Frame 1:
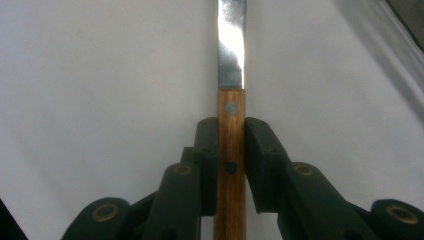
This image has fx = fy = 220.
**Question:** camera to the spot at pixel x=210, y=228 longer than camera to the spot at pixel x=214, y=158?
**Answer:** yes

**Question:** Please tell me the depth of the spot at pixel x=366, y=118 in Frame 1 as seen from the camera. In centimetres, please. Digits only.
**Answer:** 12.5

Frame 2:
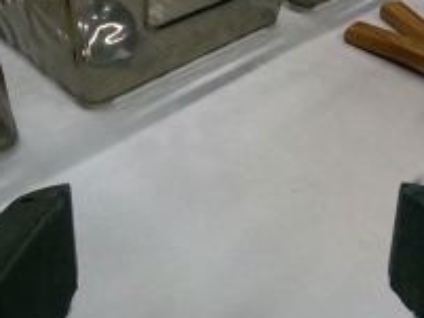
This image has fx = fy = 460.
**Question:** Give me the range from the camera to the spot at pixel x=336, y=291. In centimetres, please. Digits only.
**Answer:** 16.6

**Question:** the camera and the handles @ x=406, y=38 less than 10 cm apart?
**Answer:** no

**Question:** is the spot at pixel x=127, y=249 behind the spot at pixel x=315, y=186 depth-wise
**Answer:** no

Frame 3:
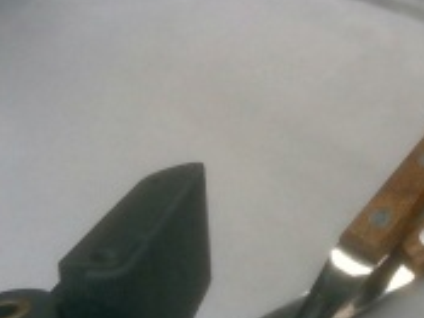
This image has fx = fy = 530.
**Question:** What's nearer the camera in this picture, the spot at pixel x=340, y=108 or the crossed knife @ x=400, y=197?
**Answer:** crossed knife @ x=400, y=197

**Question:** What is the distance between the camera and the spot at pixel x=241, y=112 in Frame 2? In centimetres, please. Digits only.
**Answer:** 23.5

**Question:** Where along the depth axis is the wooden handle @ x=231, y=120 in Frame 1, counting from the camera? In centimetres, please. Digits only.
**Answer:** 8.7

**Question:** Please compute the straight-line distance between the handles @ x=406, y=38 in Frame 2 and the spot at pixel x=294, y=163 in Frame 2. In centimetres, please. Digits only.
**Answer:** 12.5

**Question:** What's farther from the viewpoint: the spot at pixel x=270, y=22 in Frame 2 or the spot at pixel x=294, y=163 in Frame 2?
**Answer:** spot at pixel x=270, y=22 in Frame 2

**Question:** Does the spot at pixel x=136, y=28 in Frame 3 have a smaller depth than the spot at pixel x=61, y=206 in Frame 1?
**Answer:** no

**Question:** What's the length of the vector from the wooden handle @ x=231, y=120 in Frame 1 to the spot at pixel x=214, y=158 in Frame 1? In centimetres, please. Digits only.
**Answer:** 2.3

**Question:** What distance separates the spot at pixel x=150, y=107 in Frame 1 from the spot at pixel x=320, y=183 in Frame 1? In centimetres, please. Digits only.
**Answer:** 9.3

